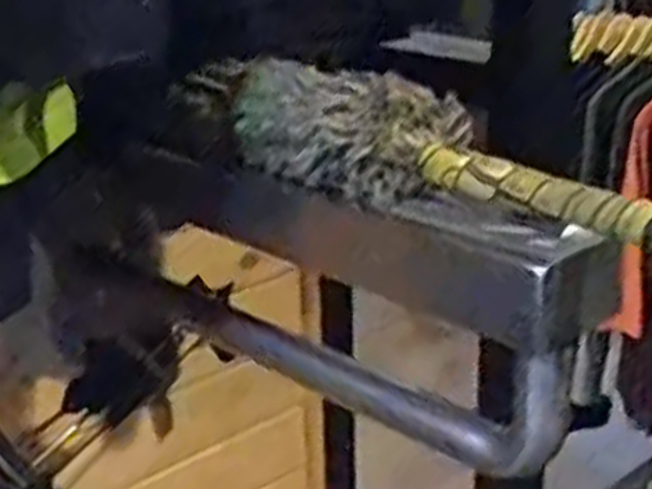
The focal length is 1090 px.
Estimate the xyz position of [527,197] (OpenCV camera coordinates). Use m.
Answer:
(0.084, -0.019, 0.454)

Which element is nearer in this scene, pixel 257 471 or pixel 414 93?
pixel 414 93

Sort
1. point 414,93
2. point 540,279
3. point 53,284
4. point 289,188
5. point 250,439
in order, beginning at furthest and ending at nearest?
1. point 250,439
2. point 53,284
3. point 289,188
4. point 414,93
5. point 540,279

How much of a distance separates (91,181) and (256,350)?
0.509ft

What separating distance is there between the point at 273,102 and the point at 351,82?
0.139 feet

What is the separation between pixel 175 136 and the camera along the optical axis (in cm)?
59.7

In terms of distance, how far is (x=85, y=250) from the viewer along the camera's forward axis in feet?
2.375

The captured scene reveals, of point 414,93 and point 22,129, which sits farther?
point 22,129

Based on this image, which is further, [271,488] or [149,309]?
[271,488]

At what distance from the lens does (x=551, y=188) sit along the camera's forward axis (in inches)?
17.56

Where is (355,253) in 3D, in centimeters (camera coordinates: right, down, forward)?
(1.4, 0.4, 53.1)

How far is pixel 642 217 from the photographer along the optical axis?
410mm

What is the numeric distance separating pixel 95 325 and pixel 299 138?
0.932ft

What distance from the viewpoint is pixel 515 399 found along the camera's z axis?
488 mm

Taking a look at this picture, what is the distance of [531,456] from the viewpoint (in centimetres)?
50.7

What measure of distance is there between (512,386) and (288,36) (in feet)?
0.835

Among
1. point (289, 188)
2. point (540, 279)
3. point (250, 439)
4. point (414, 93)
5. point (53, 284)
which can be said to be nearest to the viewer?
point (540, 279)

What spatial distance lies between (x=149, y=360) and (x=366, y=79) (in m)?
0.325

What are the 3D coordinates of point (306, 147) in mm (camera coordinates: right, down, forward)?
(-9, -46, 519)

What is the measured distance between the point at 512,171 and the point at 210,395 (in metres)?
0.679

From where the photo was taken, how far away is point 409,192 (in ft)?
1.627

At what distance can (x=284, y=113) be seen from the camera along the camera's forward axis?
530 millimetres

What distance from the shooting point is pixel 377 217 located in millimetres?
501
